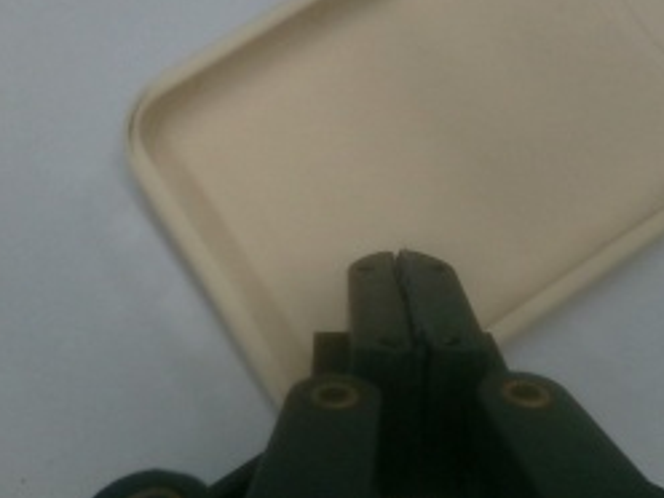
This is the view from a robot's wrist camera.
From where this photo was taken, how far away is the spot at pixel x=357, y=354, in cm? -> roughly 7.5 cm
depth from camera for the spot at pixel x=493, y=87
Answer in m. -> roughly 0.134 m
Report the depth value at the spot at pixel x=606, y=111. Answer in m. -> roughly 0.134 m
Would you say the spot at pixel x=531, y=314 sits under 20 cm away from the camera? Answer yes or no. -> yes
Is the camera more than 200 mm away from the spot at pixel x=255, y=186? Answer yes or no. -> no
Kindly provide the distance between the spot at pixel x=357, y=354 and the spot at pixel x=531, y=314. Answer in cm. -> roughly 6.1 cm
